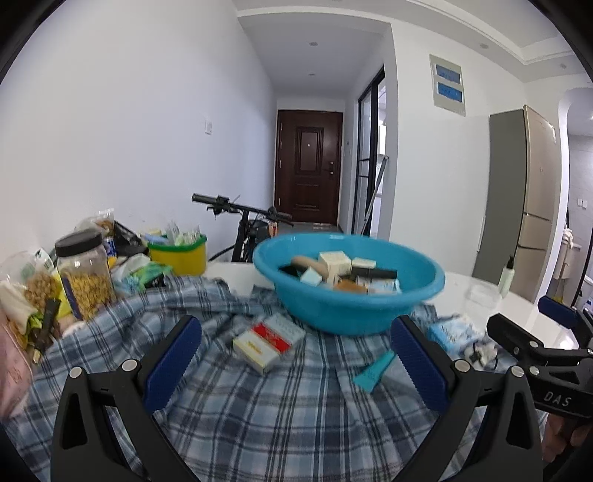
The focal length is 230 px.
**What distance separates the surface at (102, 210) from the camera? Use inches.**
19.9 inches.

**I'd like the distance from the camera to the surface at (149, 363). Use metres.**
0.064 metres.

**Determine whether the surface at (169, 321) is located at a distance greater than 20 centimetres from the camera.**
Yes.

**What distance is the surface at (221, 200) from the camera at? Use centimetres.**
86.0 centimetres.

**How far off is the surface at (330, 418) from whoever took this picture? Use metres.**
0.193 metres.

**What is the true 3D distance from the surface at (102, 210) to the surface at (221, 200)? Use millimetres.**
472 millimetres.

